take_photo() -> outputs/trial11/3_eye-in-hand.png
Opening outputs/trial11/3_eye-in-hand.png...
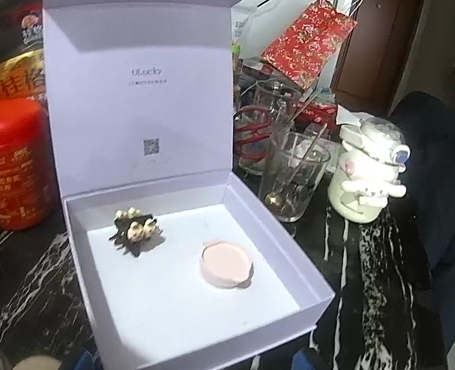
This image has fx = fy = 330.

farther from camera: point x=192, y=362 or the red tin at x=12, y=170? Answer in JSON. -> {"result": "red tin at x=12, y=170"}
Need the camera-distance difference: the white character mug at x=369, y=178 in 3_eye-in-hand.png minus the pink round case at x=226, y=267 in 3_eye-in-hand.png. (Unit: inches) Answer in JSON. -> {"result_in": 4.0}
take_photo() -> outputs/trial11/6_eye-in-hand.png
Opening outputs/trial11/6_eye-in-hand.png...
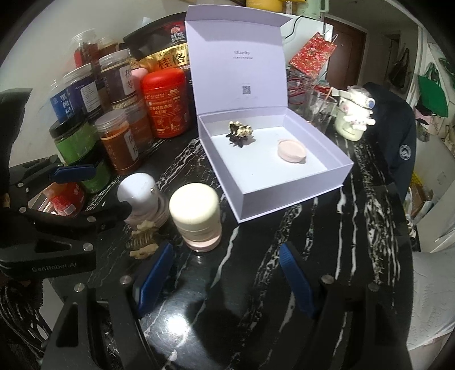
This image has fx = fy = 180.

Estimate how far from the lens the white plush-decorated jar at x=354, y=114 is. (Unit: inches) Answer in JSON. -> {"result_in": 13.2}
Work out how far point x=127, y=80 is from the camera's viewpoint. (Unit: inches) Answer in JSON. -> {"result_in": 9.2}
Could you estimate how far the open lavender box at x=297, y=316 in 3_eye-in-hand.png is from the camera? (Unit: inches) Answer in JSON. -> {"result_in": 11.0}
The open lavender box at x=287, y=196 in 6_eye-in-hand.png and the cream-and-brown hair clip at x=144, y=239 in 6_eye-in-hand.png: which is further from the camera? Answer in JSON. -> {"result": "open lavender box"}
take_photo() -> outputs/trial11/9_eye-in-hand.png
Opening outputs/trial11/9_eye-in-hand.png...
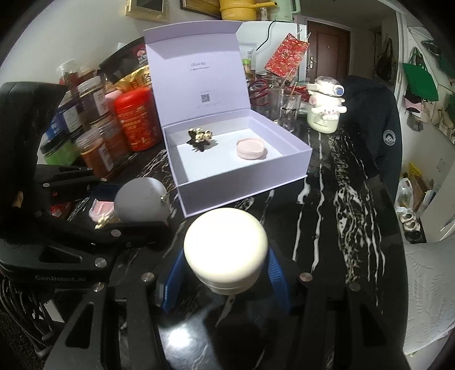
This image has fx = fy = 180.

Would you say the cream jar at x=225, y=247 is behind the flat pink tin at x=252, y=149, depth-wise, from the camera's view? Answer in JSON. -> {"result": false}
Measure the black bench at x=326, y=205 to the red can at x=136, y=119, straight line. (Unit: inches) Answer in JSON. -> {"result_in": 16.9}
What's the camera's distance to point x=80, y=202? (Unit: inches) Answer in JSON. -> {"result_in": 11.5}
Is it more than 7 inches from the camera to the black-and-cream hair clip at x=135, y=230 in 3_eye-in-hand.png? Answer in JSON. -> {"result": true}
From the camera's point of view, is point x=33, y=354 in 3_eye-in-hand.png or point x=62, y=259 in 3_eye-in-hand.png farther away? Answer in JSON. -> {"result": "point x=62, y=259 in 3_eye-in-hand.png"}
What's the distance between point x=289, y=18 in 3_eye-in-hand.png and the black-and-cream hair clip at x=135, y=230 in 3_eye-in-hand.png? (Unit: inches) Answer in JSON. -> {"result_in": 35.7}
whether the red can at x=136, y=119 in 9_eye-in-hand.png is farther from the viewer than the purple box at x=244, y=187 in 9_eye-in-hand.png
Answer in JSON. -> {"result": true}
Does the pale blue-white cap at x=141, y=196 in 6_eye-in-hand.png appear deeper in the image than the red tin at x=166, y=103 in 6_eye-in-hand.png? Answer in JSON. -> {"result": false}
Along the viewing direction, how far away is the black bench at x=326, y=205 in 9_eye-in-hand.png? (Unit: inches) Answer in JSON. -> {"result_in": 9.8}
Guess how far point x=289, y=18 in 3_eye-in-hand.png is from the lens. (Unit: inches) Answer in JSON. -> {"result_in": 37.5}
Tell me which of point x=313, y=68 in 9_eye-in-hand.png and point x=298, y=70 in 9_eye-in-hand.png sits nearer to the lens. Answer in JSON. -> {"result": "point x=298, y=70 in 9_eye-in-hand.png"}
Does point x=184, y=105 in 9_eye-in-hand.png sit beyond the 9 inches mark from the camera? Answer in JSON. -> {"result": true}
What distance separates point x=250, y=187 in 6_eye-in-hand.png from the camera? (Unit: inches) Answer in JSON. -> {"result_in": 11.0}
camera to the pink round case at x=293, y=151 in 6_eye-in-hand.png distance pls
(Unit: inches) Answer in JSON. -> {"result_in": 12.3}
